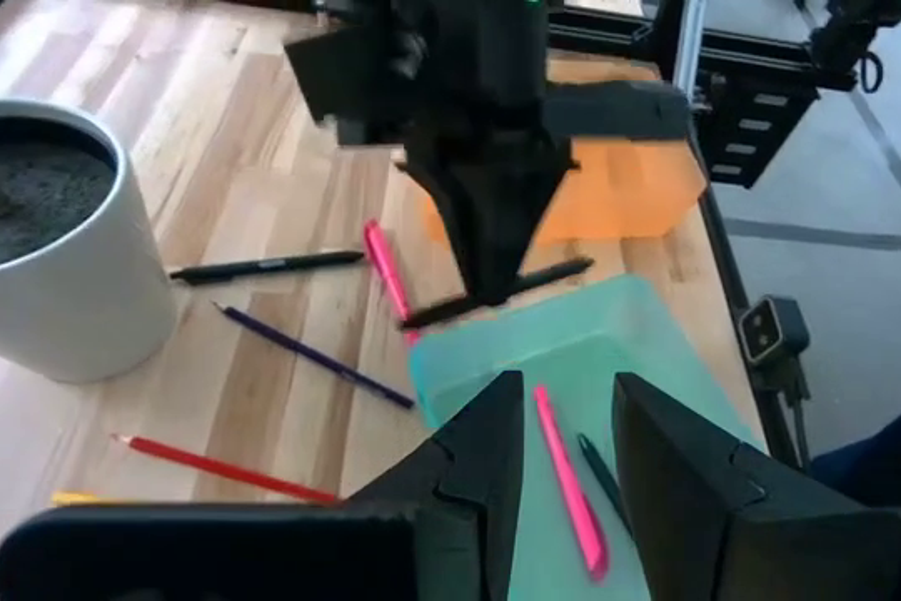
[request] whats the distance to the black pen at 207,274 from the gripper fingers
Answer in m. A rough figure will do.
[reply] ~0.40m
[request] How much reach is still needed along the approach axis to get level with the translucent teal plastic tray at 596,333 (m)? A rough figure will do.
[reply] ~0.32m
[request] Are my finger tips less than 0.5m off from the pink pen at 581,515?
[reply] Yes
[request] does the gripper's pointing line pass within 0.05m of the translucent teal plastic tray
[reply] No
[request] how much left or right till im lined up with the white pot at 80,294
Answer in m. A rough figure will do.
[reply] Left: 0.25m
[request] What distance along the pointing axis separates the jaws from the white pot (m)? A rough figure will do.
[reply] ~0.18m
